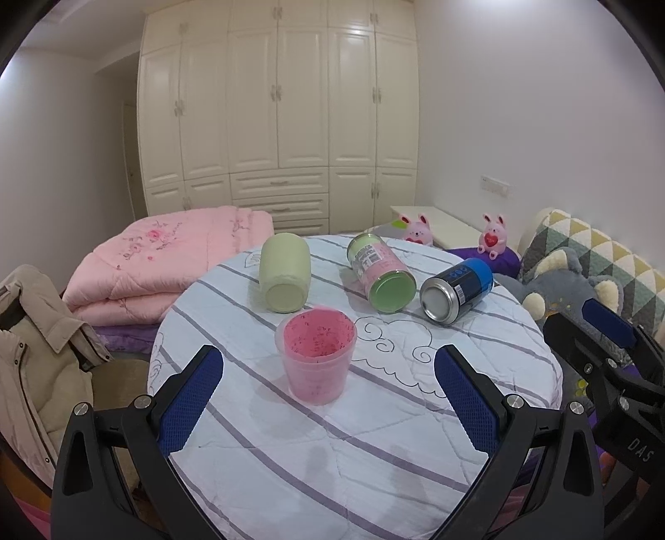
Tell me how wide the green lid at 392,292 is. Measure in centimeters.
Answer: 6.1cm
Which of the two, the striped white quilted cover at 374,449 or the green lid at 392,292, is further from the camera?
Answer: the green lid
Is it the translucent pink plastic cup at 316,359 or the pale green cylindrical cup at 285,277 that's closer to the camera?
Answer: the translucent pink plastic cup
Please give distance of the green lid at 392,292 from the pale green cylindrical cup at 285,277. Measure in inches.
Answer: 5.4in
